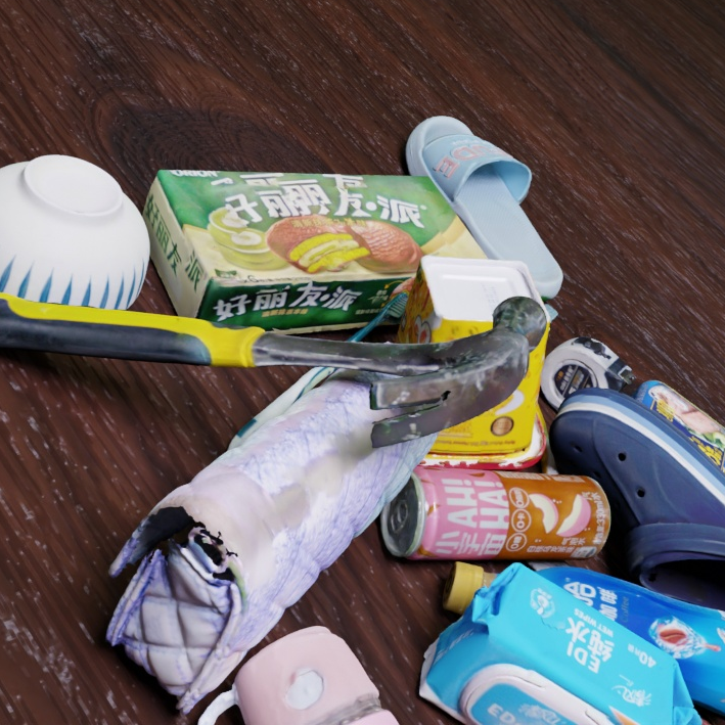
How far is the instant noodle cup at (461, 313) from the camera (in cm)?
63.7
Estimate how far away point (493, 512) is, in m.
0.582
